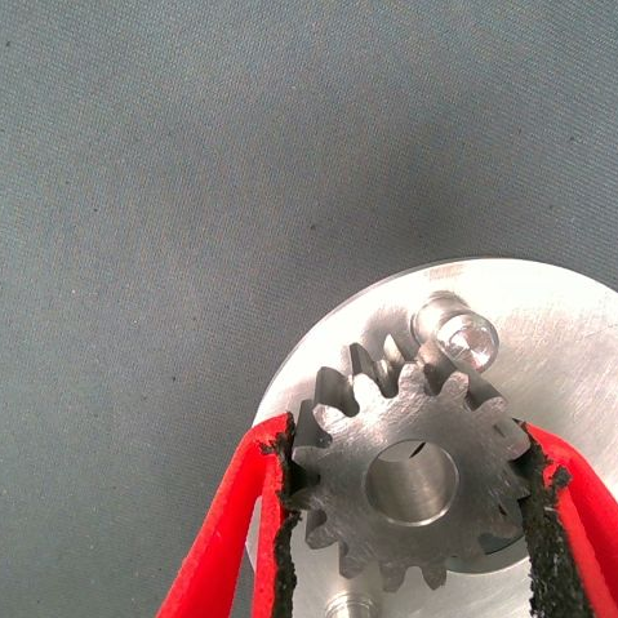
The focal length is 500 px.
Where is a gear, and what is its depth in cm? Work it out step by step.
Location: (410, 484)
Endpoints: (295, 461), (511, 467)
Size in pixels = sqrt((511 - 295)^2 + (467 - 461)^2) = 216 px
Physical size ≈ 3.6 cm
Distance from the camera = focal length * physical size / size in pixels = 500 * 3.6 / 216 = 8.3 cm
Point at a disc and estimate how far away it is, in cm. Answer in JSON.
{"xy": [581, 348], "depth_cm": 13.3}
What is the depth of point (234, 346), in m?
0.135
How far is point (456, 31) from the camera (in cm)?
12.5
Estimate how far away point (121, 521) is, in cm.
14.1
